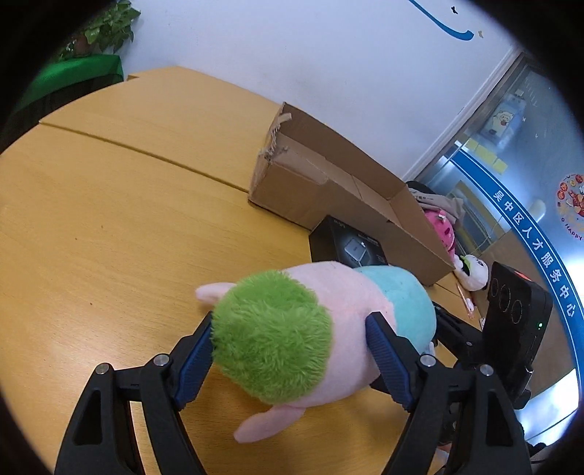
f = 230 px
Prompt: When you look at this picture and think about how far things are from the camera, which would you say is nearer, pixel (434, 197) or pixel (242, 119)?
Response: It looks like pixel (242, 119) is nearer.

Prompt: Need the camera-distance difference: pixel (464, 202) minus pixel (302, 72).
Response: 5.1 inches more distance.

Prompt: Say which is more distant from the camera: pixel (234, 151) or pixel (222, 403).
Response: It's pixel (234, 151).

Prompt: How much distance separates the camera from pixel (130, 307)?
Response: It's 5.1 inches away.

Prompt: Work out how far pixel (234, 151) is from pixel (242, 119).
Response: That's roughly 7.9 inches.

